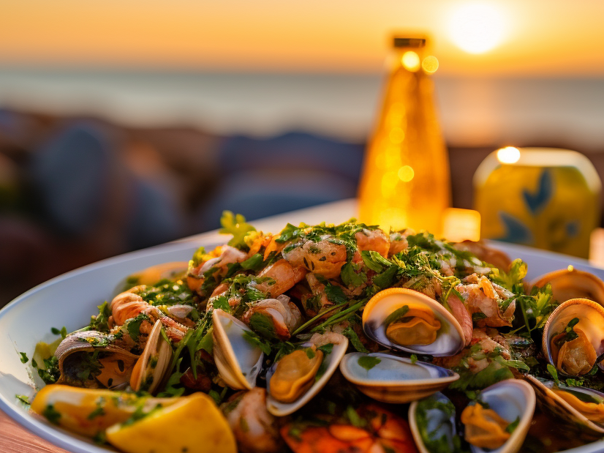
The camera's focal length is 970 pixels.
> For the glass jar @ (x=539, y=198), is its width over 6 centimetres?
Yes.
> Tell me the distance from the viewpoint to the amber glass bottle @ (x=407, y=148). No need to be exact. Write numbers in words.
Sixty-six centimetres.
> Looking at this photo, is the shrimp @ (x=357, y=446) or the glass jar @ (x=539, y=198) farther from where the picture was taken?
The glass jar.
